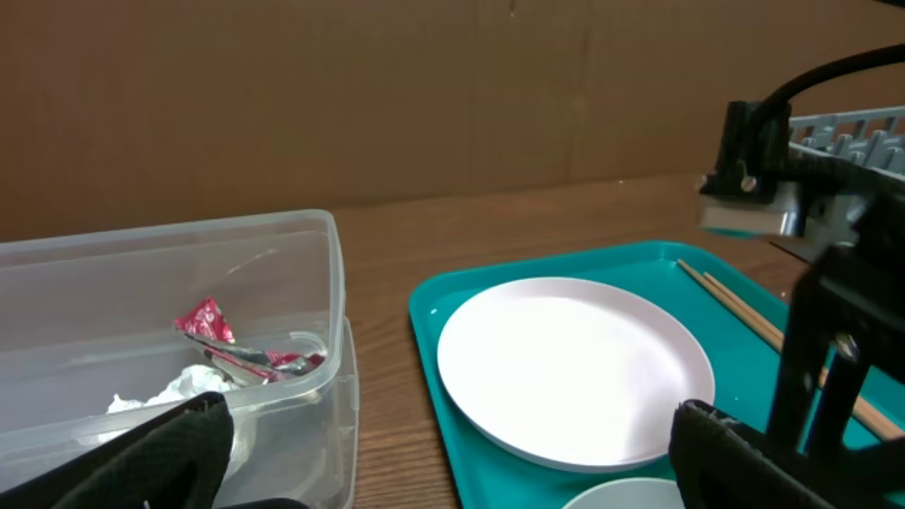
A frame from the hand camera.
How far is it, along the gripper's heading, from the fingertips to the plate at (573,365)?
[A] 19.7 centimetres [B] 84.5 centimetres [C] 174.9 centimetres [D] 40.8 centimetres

[A] 19.7 centimetres

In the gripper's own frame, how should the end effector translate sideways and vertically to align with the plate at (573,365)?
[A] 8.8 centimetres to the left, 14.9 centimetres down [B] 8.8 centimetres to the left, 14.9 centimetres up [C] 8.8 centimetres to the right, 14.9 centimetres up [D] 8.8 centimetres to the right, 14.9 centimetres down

[D] 8.8 centimetres to the right, 14.9 centimetres down

